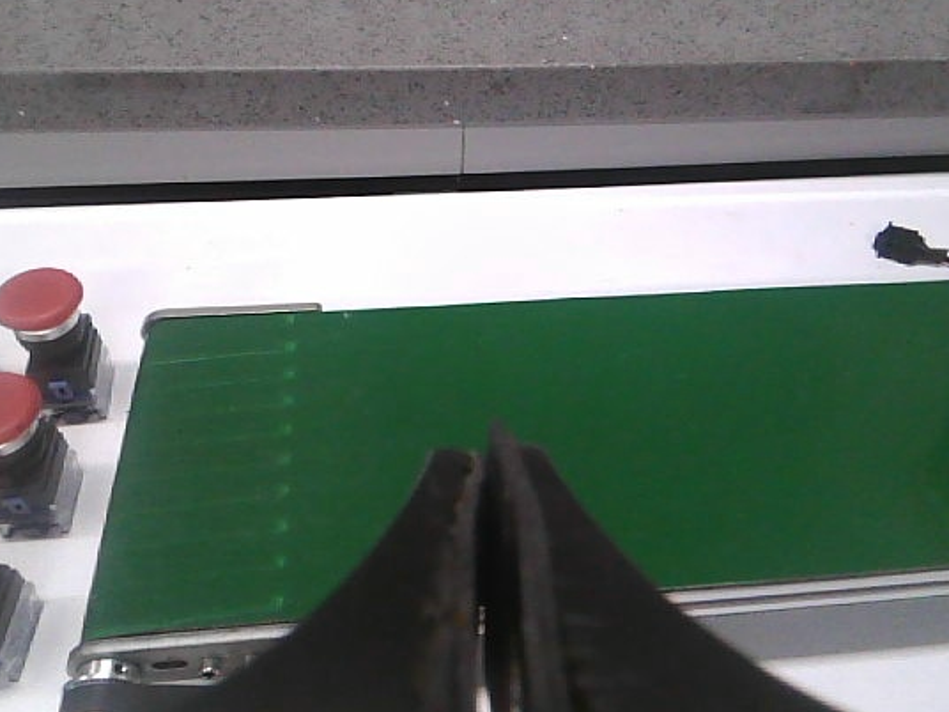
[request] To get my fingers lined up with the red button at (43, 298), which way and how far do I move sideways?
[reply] For the red button at (43, 298): 7.6in to the left.
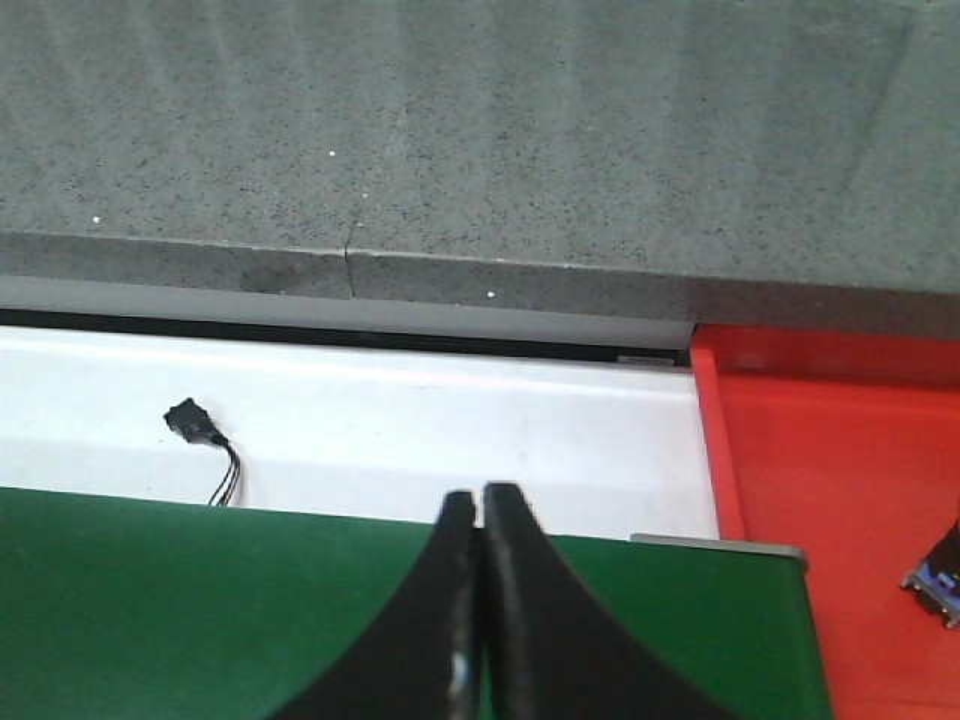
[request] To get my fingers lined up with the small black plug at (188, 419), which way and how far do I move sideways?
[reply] For the small black plug at (188, 419): 7.3in to the left.
